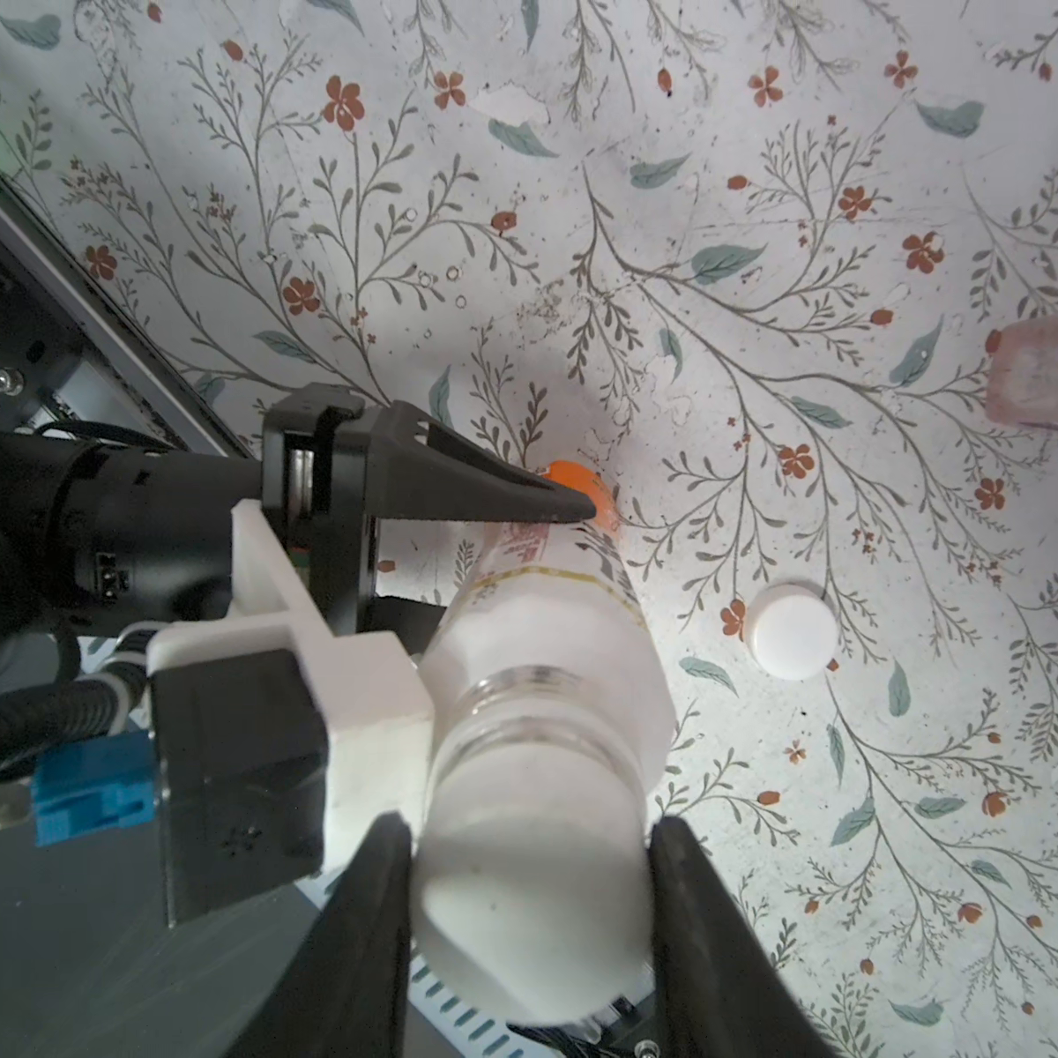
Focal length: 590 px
Can I get the width of the white cap at pixel (788,619), in cm?
Just about 4.3 cm.
